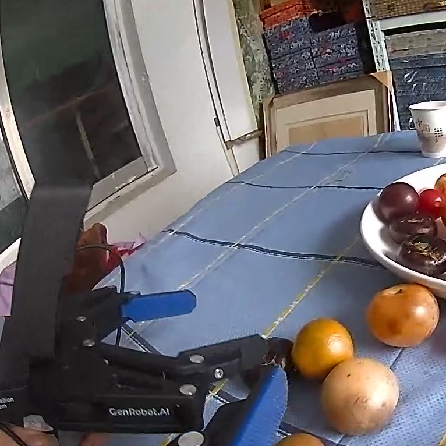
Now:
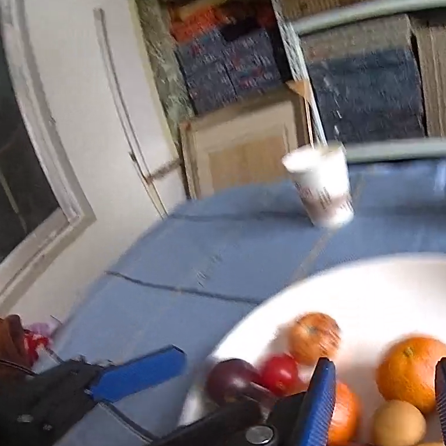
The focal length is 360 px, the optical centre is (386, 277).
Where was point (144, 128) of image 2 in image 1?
[229, 97]
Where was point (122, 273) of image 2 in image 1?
[247, 182]
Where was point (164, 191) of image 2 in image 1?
[242, 156]
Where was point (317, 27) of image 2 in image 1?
[401, 26]
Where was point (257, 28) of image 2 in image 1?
[344, 23]
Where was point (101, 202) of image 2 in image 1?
[183, 157]
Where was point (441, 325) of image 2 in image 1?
out of view
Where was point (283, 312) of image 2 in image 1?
[428, 177]
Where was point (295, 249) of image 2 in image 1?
[414, 166]
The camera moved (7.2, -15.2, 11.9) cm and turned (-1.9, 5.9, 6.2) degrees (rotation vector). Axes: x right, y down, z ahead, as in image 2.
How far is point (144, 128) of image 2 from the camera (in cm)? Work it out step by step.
Match in image 1: (229, 97)
Lens distortion: too large to triangulate
Depth by eye: about 116.3 cm
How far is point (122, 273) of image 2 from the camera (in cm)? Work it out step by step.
Match in image 1: (247, 182)
Lens distortion: too large to triangulate
Depth by eye: about 44.2 cm
